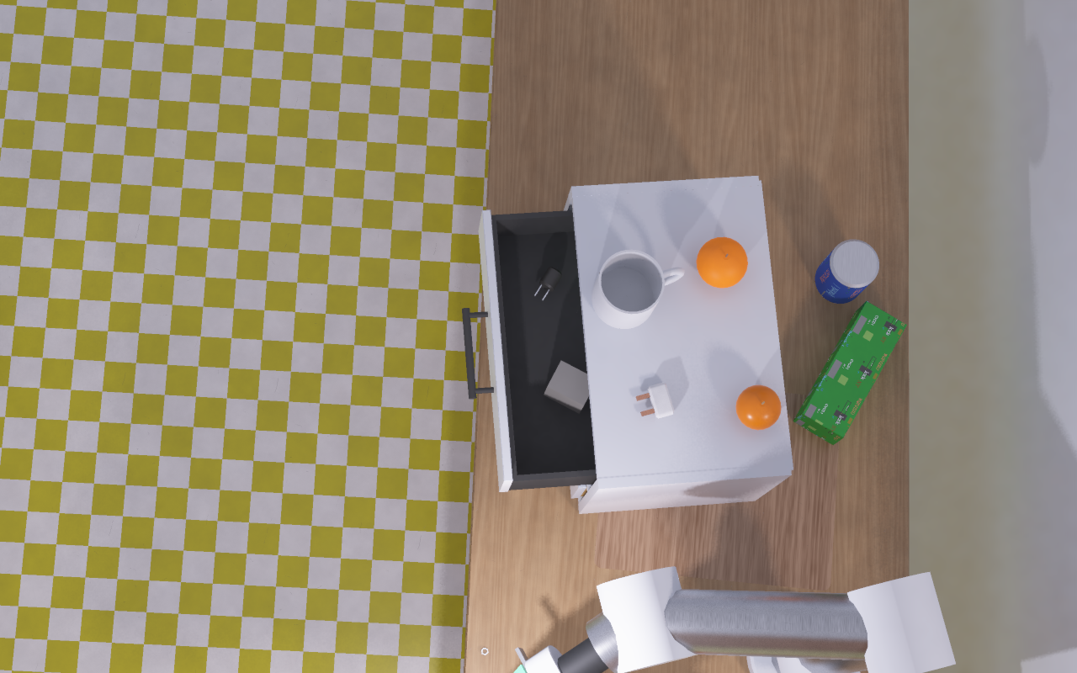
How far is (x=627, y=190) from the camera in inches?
106.76

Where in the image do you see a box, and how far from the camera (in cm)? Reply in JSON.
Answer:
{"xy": [850, 373], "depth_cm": 288.5}

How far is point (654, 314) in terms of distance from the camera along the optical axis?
8.784ft

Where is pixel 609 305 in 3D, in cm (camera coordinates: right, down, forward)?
(9.4, -4.1, 258.4)

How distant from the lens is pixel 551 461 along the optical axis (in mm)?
2746

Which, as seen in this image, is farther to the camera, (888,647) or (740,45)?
(740,45)

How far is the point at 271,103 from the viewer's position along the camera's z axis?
3656 mm

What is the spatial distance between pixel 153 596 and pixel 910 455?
136.6 cm

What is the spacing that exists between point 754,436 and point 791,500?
290 mm

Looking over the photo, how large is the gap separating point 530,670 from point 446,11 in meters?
1.563

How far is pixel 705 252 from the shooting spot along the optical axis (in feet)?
8.681

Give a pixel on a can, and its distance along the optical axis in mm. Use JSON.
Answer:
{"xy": [846, 271], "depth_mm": 2875}

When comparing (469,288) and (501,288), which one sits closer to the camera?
(501,288)

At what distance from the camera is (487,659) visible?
2.822 meters

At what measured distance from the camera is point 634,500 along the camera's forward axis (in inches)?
109.07

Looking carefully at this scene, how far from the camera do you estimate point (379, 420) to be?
354.4cm

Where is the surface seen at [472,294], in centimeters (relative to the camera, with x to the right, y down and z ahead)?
(-12.2, -7.7, 360.7)

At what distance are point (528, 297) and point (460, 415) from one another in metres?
0.798

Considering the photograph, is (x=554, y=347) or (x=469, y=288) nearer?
(x=554, y=347)
